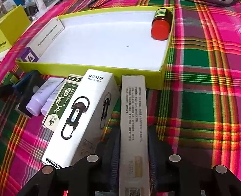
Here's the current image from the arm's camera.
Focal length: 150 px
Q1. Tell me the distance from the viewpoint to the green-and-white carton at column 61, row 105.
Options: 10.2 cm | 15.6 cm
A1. 15.6 cm

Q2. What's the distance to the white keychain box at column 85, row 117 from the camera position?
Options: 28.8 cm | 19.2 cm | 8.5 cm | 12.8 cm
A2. 12.8 cm

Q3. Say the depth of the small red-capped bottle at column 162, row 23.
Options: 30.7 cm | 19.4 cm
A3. 19.4 cm

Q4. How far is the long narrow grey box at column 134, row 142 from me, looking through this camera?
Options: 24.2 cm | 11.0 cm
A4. 11.0 cm

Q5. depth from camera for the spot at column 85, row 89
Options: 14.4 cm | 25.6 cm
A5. 14.4 cm

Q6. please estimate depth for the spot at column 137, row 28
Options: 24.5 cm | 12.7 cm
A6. 24.5 cm

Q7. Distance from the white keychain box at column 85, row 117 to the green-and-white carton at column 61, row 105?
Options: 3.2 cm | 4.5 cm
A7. 4.5 cm

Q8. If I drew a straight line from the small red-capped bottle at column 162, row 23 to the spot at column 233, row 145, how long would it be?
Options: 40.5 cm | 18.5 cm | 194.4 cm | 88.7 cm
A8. 18.5 cm

